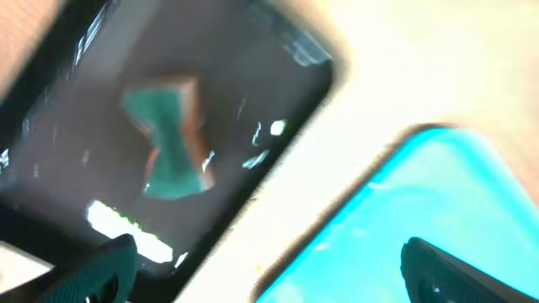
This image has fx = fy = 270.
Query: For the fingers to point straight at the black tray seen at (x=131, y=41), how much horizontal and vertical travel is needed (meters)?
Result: 0.112 to the left; 0.056 up
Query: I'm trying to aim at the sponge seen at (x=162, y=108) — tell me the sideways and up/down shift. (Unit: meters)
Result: 0.088 to the left; 0.006 up
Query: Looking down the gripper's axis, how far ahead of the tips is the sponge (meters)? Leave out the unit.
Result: 0.146
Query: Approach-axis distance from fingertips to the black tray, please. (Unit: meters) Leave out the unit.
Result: 0.166
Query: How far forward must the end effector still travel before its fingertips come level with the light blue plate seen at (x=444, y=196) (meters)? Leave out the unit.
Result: 0.177
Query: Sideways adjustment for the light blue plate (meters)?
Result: 0.192 to the right
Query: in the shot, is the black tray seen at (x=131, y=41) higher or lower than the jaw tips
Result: higher
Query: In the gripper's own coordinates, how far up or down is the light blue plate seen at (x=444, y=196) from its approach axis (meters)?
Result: 0.103 down
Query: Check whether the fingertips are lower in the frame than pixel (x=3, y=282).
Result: no
